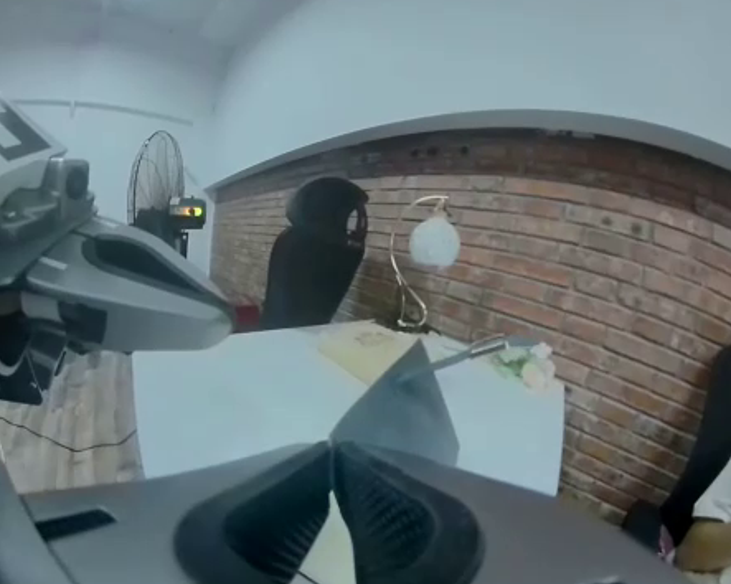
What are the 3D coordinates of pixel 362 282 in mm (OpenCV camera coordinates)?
(-13, -39, 1066)

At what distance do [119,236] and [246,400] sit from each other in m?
0.275

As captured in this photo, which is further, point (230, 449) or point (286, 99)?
point (286, 99)

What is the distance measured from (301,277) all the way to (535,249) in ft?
2.177

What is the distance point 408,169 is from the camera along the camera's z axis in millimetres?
927

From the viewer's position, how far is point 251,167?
4.946 ft

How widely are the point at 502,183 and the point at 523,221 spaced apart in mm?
139

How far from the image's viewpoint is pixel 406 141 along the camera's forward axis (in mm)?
926

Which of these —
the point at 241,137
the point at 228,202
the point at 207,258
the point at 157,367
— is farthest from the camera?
the point at 207,258

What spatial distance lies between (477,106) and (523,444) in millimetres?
826

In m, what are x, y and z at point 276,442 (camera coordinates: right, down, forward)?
(-0.101, 0.173, 0.243)

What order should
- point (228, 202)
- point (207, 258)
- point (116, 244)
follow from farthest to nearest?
point (207, 258) > point (228, 202) > point (116, 244)

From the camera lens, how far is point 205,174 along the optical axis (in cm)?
223.9

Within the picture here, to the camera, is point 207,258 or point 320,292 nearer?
point 320,292

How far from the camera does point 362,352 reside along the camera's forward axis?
44.2 cm

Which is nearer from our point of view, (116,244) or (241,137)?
(116,244)

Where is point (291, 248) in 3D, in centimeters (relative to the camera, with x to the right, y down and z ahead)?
(-17.0, -10.4, 55.9)

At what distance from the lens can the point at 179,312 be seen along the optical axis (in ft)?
0.330

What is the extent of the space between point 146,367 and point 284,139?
4.410 feet

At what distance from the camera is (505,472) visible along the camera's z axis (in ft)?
0.826

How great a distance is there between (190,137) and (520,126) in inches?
118.73

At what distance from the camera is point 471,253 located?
0.781m

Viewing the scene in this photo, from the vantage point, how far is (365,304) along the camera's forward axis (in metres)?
1.053
